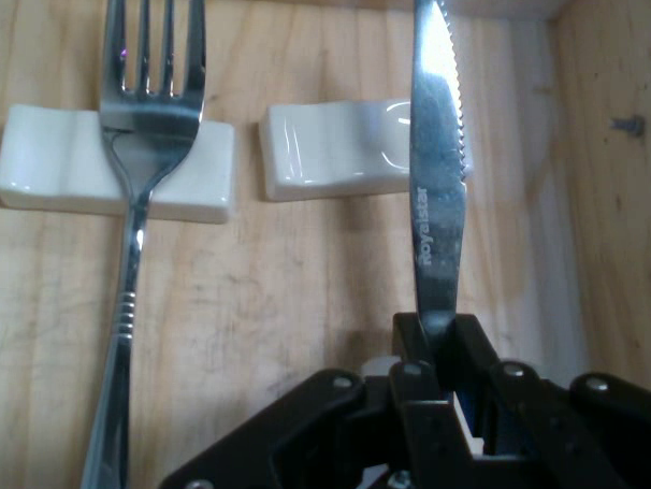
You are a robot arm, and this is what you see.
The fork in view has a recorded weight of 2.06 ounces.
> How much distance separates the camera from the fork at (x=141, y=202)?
21 cm
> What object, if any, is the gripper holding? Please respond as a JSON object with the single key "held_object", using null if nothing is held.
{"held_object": "knife"}
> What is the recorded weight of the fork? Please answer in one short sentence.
The recorded weight of the fork is 2.06 ounces.
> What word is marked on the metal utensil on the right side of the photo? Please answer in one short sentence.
The word "Royalstar" is marked on the utensil.
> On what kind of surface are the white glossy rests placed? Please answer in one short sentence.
The rests are placed on a pale wooden surface with visible grain.
